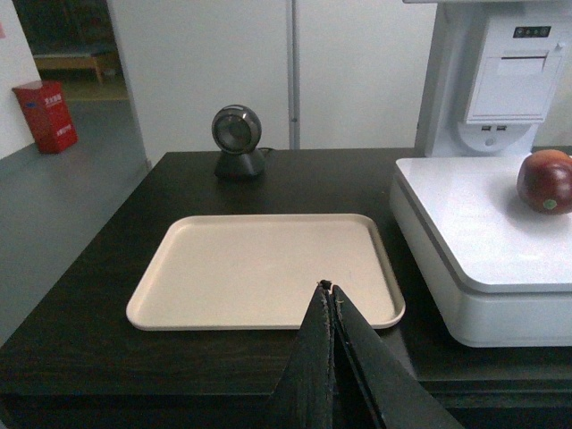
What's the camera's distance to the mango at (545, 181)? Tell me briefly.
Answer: 36.6 cm, roughly.
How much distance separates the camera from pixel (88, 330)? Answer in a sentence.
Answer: I'd say 38.2 cm.
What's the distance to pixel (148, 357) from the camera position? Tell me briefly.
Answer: Close to 35.2 cm.
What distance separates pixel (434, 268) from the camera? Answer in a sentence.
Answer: The camera is 37.3 cm from pixel (434, 268).
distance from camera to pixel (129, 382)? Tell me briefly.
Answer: Depth: 33.1 cm.
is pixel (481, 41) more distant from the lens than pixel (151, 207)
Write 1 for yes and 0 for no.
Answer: 0
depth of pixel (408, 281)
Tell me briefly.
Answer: Roughly 43.0 cm.
